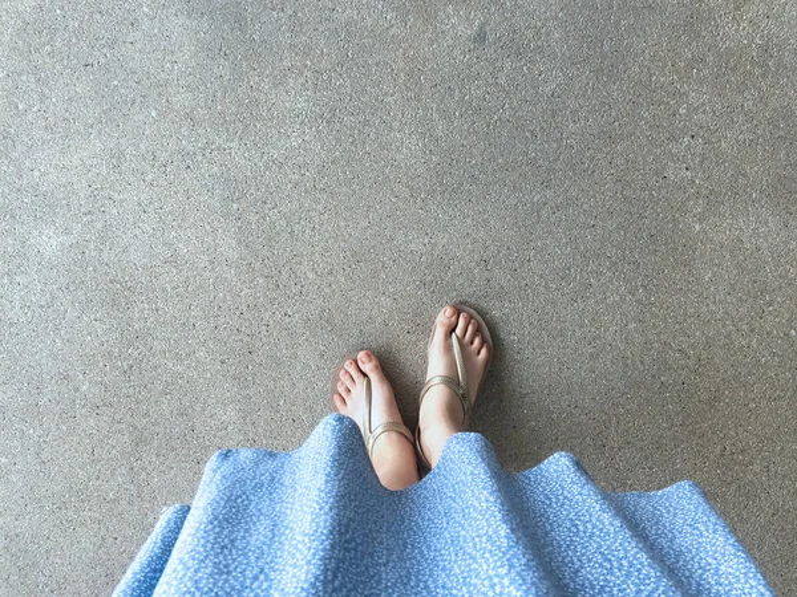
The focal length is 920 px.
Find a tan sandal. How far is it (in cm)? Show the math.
Pixel: (453, 382)
Edges: (423, 464), (477, 313)
Span in the image = √((477 − 423)² + (464 − 313)²) = 160 px
Physical span ≈ 21.5 cm
Depth = focal length × physical span ÷ span in the image = 920 × 21.5 ÷ 160 = 123.6 cm
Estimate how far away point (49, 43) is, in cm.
128.9
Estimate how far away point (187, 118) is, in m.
1.27
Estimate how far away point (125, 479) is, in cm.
128.4
